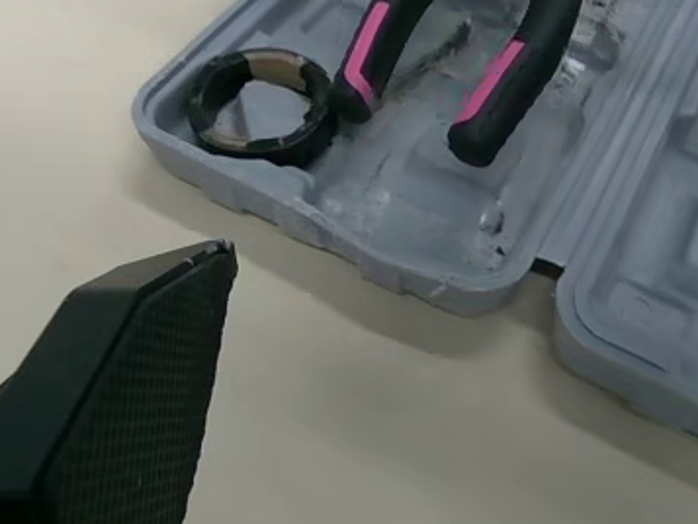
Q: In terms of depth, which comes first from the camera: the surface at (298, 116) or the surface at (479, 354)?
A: surface at (479, 354)
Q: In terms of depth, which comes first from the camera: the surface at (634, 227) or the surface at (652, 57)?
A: surface at (634, 227)
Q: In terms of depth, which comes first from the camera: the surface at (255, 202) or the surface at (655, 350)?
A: surface at (655, 350)
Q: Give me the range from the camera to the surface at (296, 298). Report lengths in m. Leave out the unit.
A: 0.197
